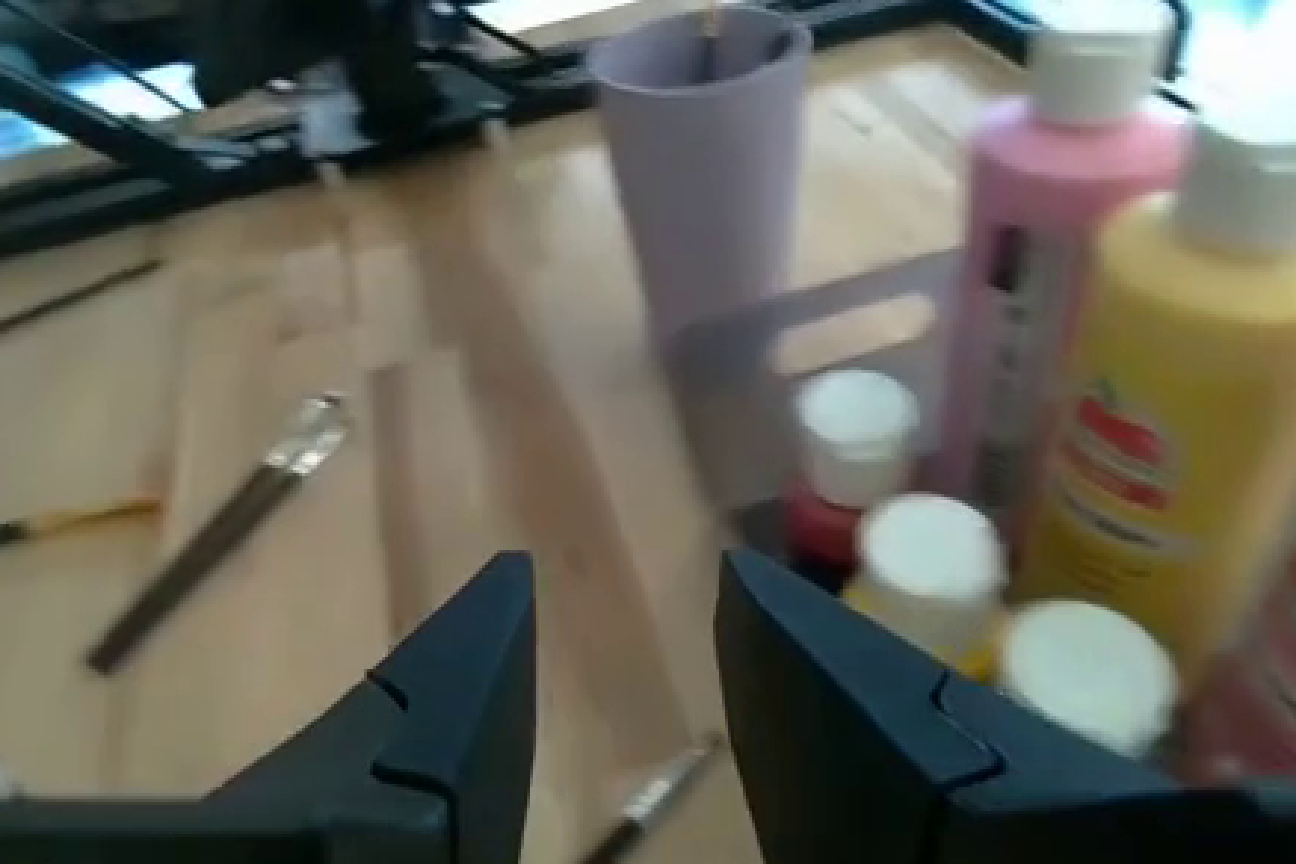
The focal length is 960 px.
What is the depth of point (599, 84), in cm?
33.6
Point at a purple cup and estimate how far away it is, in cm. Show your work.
Position in the image: (702, 134)
Opposite edges: (620, 195), (799, 152)
Size in the image = sqrt((799 - 620)^2 + (195 - 152)^2) = 184 px
Actual size: about 6.7 cm
Distance = focal length * actual size / size in the image = 960 * 6.7 / 184 = 35.0 cm
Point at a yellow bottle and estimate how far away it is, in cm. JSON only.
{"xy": [1244, 285], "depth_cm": 17.7}
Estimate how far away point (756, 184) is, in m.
0.347
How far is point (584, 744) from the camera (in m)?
0.287
